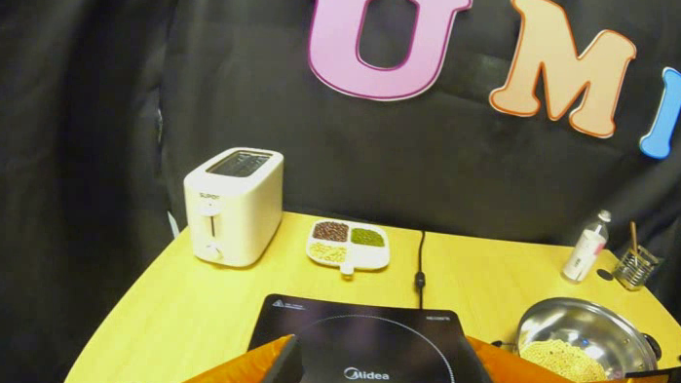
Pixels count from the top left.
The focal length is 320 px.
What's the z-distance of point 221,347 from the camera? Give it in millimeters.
335 millimeters
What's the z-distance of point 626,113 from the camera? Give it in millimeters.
483 millimeters
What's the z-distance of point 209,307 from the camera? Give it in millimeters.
400 millimeters
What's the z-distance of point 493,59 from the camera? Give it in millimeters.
519 millimeters
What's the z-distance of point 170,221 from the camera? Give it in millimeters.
786 millimeters
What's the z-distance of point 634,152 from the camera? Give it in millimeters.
517 millimeters
